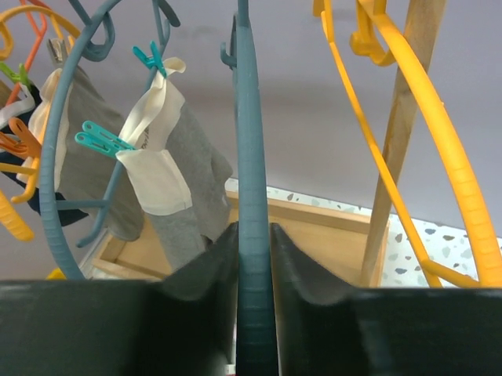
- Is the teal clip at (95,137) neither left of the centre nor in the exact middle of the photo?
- no
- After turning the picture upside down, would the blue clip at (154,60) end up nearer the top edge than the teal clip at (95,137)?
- no
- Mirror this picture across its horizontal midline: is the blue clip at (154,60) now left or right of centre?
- left
